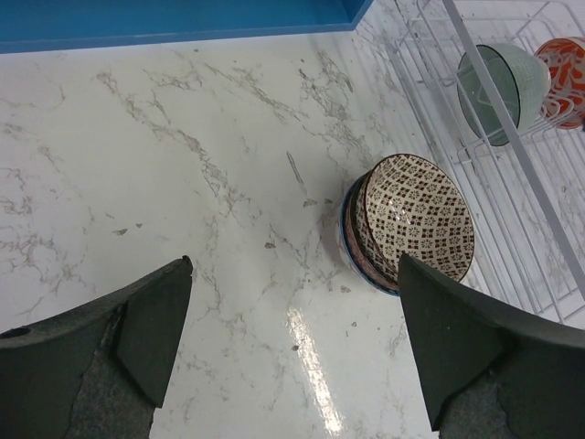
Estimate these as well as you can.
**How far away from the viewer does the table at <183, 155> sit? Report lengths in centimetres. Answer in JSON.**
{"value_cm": 32.6}

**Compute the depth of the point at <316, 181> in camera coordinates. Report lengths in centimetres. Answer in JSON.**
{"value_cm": 36.9}

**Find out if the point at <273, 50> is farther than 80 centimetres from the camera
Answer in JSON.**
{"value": false}

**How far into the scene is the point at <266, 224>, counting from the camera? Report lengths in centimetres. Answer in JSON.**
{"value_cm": 33.7}

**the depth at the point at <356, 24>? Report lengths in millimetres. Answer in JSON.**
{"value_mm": 437}

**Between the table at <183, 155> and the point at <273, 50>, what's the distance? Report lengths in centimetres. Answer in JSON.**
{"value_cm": 16.6}

